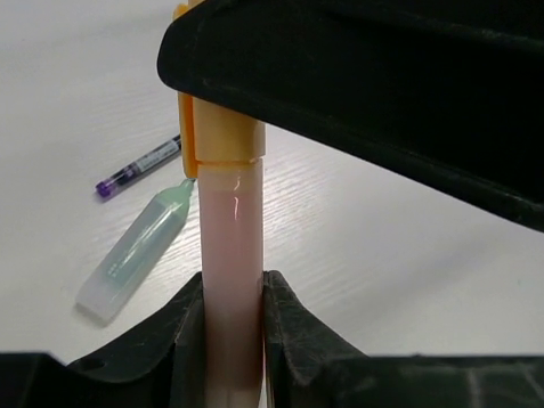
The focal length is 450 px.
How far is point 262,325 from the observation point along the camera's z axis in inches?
3.66

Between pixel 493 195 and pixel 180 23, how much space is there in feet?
0.222

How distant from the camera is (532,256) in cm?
33.4

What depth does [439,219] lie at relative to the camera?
0.327 m

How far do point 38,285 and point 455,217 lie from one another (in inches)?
11.09

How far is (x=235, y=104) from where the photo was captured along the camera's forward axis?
9.0 cm

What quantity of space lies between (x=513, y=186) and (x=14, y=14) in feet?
1.145

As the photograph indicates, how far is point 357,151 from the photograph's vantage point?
0.081m

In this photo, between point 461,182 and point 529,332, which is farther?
point 529,332

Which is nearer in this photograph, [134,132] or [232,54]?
[232,54]

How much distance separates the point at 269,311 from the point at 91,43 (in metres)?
0.284

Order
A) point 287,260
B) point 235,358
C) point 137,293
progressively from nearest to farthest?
1. point 235,358
2. point 137,293
3. point 287,260

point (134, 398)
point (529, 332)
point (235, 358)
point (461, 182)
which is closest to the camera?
point (134, 398)

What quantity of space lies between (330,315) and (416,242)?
8.7cm

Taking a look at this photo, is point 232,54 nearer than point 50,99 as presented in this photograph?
Yes

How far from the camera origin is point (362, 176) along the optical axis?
32.6cm

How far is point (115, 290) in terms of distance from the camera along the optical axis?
23.8 cm

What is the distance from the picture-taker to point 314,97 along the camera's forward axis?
8.4 centimetres

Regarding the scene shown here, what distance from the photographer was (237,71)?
0.089 m

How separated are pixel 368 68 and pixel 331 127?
12mm

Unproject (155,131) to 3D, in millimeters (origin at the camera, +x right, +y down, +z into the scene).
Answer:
(-78, -48, 298)

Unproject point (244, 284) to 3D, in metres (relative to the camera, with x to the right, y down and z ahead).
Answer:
(-0.007, 0.020, 0.107)

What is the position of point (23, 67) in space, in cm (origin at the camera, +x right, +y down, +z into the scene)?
(-16.5, -9.1, 29.4)
